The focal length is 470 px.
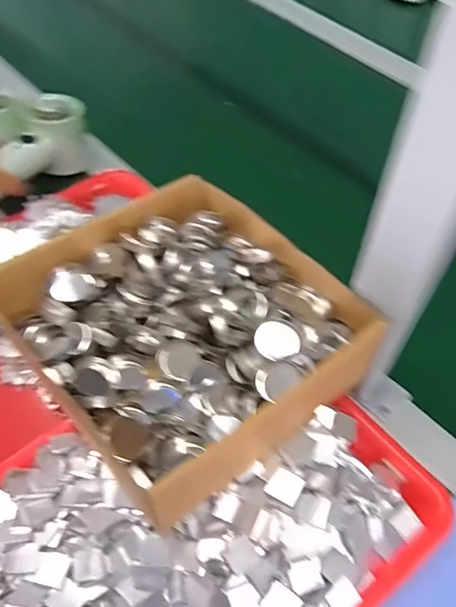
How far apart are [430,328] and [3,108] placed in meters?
0.675

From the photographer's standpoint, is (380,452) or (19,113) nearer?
(380,452)

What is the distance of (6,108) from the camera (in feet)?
1.860

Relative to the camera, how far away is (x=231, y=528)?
29.8cm

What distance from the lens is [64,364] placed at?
1.096 ft

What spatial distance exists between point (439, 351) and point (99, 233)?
621 millimetres

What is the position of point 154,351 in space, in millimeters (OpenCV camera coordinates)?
(-56, 41, 364)

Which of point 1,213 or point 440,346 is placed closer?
point 1,213

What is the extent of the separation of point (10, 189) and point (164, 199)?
192 millimetres

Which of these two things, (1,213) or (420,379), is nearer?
(1,213)

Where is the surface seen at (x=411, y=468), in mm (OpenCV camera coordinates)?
(142, 129, 339)

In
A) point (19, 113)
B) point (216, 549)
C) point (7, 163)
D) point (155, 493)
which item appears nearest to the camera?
point (155, 493)

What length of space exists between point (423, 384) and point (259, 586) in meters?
0.602

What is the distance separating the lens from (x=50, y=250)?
356 millimetres

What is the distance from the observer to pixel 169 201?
404 millimetres

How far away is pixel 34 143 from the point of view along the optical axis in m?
0.546

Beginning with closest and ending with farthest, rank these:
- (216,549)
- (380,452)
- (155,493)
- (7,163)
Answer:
(155,493)
(216,549)
(380,452)
(7,163)

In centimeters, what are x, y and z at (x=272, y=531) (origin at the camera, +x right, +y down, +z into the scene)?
(3.0, 15.4, 29.1)

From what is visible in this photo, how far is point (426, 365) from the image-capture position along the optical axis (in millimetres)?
794

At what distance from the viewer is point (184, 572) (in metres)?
0.293

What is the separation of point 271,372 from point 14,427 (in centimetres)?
25.4

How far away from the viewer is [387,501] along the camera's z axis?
1.087 ft

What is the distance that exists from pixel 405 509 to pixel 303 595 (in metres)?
0.104
